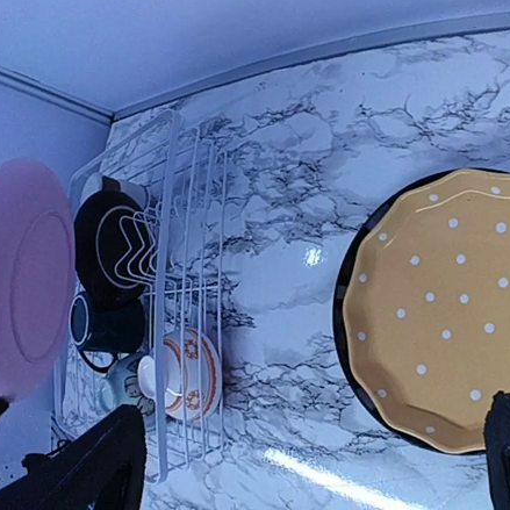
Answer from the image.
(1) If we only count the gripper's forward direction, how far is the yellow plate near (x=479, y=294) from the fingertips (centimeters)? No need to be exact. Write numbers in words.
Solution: fifteen centimetres
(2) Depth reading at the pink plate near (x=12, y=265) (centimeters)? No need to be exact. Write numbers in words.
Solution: twenty-one centimetres
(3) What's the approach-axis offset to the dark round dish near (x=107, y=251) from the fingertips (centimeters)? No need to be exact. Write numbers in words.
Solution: thirty-three centimetres
